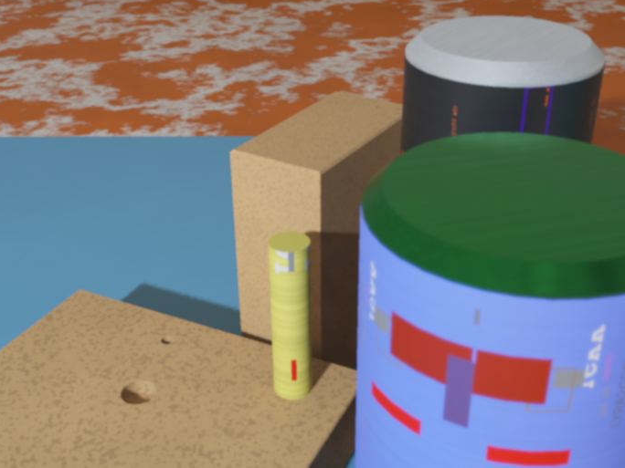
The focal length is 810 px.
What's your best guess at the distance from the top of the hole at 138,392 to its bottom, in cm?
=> 0.5 centimeters
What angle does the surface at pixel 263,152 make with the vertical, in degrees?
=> 88°
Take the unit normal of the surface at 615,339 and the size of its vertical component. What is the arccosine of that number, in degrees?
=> 90°
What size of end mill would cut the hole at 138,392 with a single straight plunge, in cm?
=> 1.1 centimeters
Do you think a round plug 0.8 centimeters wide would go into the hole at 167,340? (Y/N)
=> N
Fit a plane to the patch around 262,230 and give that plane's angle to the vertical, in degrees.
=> 0°
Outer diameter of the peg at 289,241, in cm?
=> 1.2 centimeters
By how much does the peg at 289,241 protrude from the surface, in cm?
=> 5.4 centimeters
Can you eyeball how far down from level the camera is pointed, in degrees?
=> 29°
